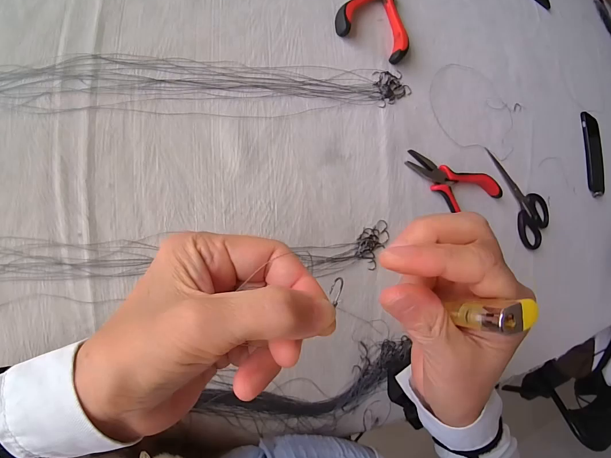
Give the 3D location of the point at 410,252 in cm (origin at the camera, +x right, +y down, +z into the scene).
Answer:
(3.8, 0.8, 12.2)

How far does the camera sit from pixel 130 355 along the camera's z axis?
0.325ft

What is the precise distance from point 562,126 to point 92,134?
0.570 meters

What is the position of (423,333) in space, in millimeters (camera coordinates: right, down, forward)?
(49, 42, 135)

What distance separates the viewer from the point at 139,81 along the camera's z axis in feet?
0.717

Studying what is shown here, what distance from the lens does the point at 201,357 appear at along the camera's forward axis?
4.12 inches

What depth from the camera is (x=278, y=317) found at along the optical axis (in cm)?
10.9

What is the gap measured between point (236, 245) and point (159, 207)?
111mm

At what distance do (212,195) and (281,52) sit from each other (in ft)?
0.420

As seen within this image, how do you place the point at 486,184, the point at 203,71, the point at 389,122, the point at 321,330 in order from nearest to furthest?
the point at 321,330, the point at 203,71, the point at 389,122, the point at 486,184

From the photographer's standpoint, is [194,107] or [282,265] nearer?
[282,265]

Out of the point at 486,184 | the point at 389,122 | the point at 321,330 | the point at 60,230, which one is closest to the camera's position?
the point at 321,330

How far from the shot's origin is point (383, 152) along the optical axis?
11.31 inches

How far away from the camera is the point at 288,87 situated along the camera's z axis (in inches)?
10.15

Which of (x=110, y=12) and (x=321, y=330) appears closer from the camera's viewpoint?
(x=321, y=330)

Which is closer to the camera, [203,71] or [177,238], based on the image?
[177,238]

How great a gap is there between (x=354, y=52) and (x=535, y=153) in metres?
0.273

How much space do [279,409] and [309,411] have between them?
27mm

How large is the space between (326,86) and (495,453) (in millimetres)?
332

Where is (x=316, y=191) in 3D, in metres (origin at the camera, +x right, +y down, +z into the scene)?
(0.008, -0.029, 0.267)

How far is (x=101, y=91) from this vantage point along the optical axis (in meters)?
0.208

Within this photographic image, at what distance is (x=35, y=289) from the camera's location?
193 millimetres

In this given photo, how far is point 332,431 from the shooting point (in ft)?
0.906
